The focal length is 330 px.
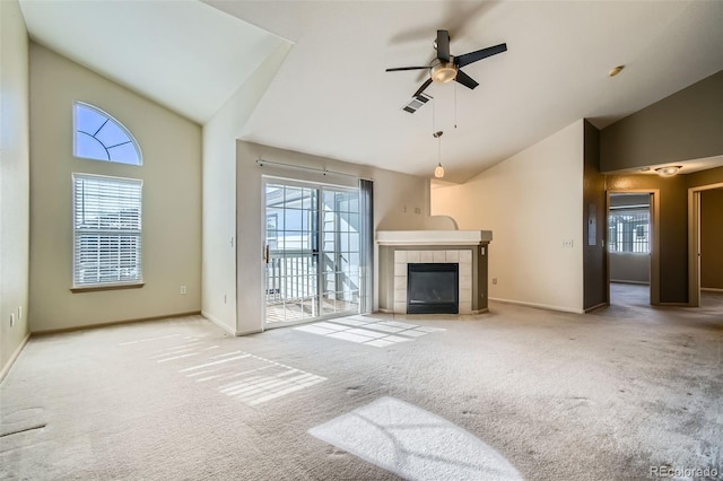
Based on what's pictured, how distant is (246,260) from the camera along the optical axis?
4305mm

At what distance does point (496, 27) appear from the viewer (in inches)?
126

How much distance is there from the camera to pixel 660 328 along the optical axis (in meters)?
4.52

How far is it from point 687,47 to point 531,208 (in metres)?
2.86

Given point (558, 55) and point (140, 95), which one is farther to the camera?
point (140, 95)

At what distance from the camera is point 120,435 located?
2027 millimetres

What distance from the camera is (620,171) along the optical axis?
5832 mm

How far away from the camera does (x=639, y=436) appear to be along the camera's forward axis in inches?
79.0

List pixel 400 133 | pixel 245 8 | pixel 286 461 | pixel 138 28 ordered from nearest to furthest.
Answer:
pixel 286 461 < pixel 245 8 < pixel 138 28 < pixel 400 133

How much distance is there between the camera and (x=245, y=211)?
4309mm

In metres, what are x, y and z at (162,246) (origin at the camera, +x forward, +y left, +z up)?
(5.19, 3.14, -0.10)

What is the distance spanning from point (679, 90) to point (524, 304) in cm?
405

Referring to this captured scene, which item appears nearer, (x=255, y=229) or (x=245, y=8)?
(x=245, y=8)

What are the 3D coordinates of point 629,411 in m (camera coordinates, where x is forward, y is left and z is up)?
(2.29, -1.87, -1.19)

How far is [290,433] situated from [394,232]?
3839 mm

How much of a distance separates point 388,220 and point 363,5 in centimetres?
365

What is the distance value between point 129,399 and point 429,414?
2.25m

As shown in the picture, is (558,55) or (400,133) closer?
(558,55)

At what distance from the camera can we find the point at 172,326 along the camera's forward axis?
469 centimetres

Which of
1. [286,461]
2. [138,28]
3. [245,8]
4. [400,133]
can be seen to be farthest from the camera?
[400,133]

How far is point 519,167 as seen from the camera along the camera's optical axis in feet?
20.6

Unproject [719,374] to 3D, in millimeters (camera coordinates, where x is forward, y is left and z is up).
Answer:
(2934, -3180, -1190)

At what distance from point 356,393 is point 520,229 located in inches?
197
